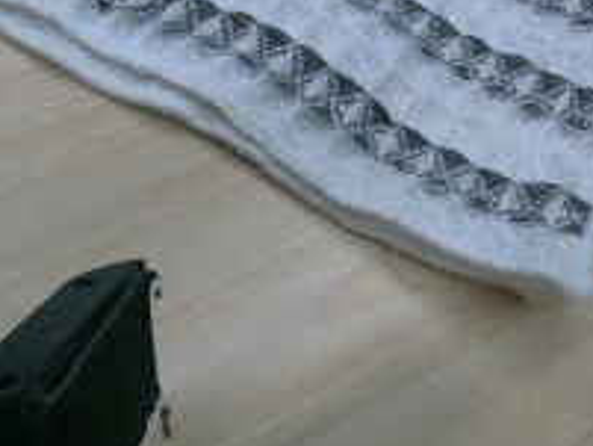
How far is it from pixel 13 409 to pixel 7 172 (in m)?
0.08

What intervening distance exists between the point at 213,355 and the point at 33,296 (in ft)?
0.11

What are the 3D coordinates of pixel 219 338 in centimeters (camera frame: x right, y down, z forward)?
(-1.4, 2.2, 11.9)

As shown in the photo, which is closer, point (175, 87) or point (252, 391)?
point (252, 391)

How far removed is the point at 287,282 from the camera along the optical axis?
127 millimetres

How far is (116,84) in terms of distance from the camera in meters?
0.15

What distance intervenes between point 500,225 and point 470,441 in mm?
45

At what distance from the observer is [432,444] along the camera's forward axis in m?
0.12

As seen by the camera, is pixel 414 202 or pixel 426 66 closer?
pixel 414 202

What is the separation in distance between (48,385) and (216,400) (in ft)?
0.17

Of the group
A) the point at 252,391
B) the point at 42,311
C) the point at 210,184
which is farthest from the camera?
the point at 210,184

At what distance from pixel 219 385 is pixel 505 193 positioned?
0.07 metres

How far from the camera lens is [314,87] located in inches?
5.76

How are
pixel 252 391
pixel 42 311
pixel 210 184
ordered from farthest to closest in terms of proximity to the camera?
1. pixel 210 184
2. pixel 252 391
3. pixel 42 311

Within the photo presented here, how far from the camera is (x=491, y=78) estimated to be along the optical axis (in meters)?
0.16

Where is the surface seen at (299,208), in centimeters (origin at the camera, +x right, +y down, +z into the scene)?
(0.1, -0.3, 13.7)

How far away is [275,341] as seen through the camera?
12.0 centimetres

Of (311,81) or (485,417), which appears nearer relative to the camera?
(485,417)

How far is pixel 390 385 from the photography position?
0.12 metres

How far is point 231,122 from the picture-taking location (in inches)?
5.64

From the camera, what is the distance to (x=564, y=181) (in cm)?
14.2

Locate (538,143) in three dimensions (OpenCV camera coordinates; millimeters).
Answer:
(57, -19, 148)
